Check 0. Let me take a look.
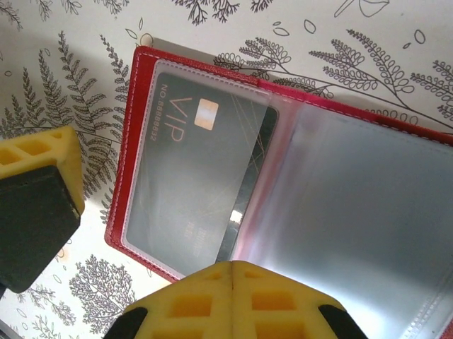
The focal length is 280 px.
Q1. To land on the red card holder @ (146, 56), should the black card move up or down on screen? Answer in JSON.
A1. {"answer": "up"}

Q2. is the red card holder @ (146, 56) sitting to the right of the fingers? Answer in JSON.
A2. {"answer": false}

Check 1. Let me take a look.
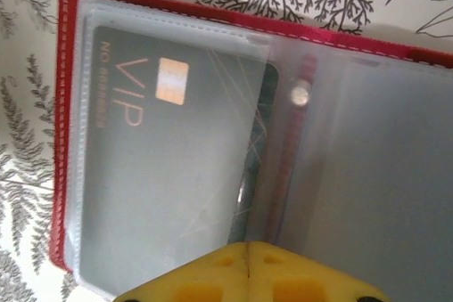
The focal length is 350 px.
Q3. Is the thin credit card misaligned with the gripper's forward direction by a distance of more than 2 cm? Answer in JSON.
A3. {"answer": true}

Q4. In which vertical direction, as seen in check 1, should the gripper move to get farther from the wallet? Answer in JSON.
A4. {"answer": "down"}

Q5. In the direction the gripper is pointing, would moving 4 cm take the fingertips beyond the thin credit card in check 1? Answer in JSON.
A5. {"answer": true}

